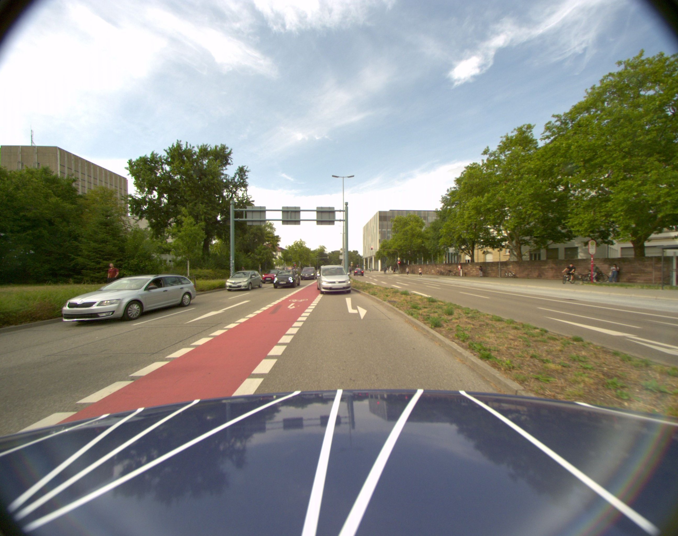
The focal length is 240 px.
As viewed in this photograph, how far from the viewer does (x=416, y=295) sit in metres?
13.6

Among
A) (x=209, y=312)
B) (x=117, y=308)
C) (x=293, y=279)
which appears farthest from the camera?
(x=293, y=279)

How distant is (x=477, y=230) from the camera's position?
32614 mm

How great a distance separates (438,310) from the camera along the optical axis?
26.3 ft

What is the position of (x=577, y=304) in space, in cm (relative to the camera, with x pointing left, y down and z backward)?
(-1150, 164, -1154)

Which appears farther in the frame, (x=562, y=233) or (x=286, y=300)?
(x=562, y=233)

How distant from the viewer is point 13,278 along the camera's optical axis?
2022cm

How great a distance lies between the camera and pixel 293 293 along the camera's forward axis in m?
15.8

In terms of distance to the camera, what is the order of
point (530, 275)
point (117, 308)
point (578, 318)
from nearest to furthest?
point (117, 308)
point (578, 318)
point (530, 275)

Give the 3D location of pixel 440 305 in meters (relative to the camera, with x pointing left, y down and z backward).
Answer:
(-3.96, 1.36, -9.40)

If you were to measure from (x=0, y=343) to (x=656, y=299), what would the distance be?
80.7 feet

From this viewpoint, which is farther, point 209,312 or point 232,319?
point 209,312

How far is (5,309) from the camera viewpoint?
22.5 feet

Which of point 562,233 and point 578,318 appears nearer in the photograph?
point 578,318

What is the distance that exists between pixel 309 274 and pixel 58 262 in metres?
22.9

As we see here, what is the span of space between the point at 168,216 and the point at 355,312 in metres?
30.3

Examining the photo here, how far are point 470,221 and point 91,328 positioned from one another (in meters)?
29.9

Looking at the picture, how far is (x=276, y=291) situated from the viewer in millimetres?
17724

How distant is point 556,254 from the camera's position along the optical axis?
34871 millimetres

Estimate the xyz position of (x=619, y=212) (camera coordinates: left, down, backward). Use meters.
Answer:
(-18.66, -3.89, -15.91)

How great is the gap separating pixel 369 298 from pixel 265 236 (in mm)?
40901

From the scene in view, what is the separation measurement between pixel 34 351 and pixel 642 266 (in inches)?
1390

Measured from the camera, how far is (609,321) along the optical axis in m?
7.44
